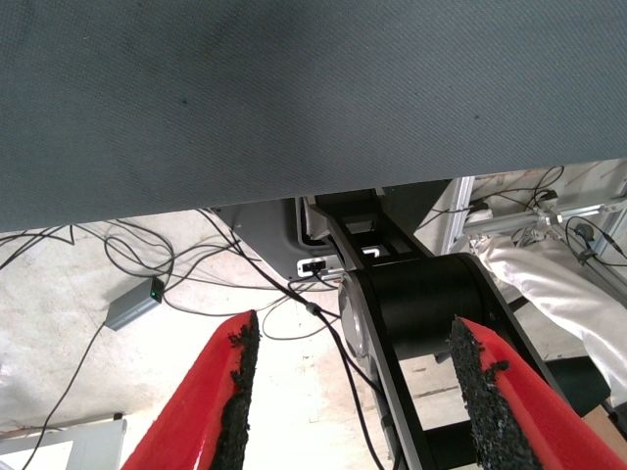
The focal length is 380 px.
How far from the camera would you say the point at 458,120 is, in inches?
5.7 inches

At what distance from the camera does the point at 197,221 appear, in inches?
47.9 inches

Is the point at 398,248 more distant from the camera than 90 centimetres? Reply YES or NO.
NO

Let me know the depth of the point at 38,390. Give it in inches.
61.2 inches

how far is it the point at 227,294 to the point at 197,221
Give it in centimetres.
35.0 centimetres

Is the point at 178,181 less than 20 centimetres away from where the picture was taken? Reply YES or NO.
YES

